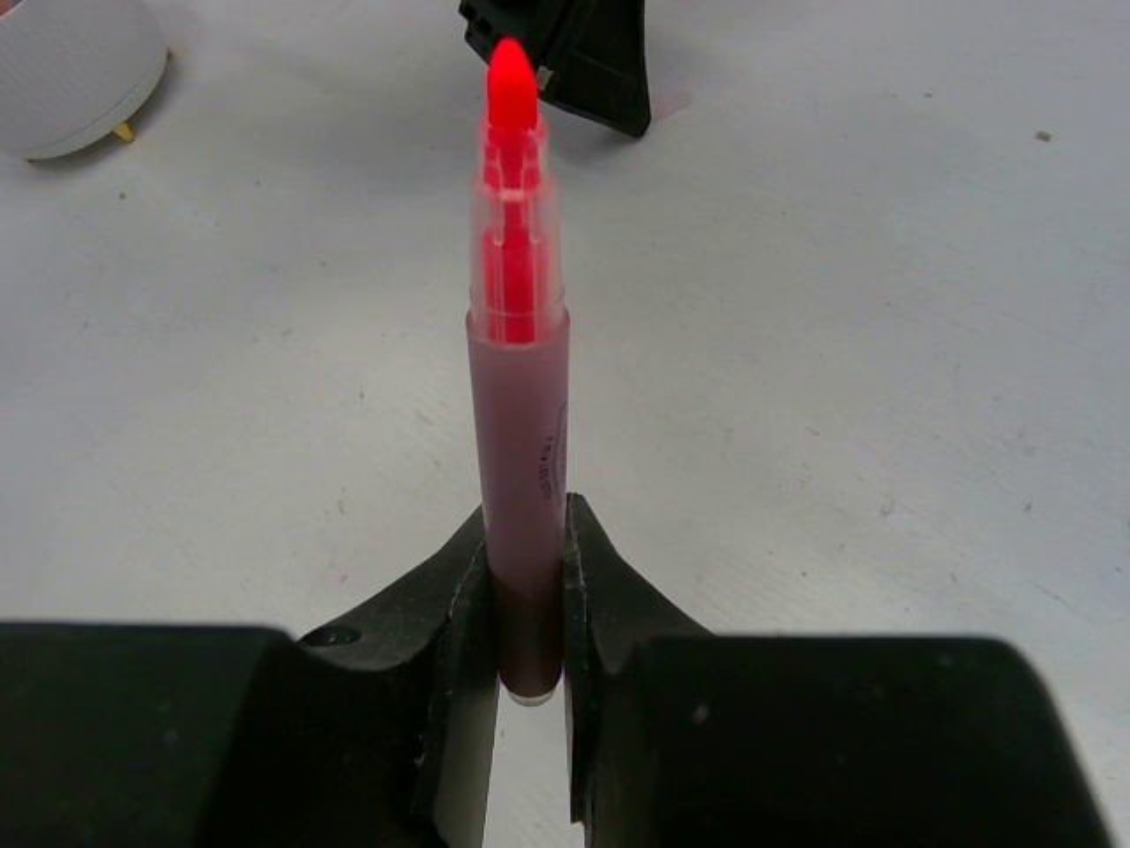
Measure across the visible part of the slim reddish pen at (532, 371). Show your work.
Real size ≈ 1.1 cm
Endpoints: (472, 371), (567, 371)
Apparent size = 567 - 472 = 95 px
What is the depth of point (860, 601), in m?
0.244
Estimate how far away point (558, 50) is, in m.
0.292
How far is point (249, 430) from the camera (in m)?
0.342
